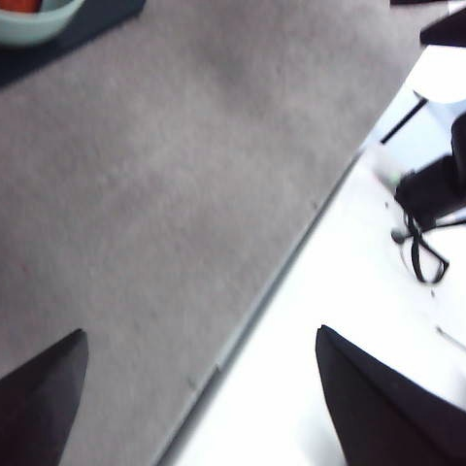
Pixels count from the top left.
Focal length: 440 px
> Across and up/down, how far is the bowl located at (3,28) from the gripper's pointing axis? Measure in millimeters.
133 millimeters to the left / 96 millimeters up.
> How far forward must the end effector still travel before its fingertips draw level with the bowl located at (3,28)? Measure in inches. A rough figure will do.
9 inches.
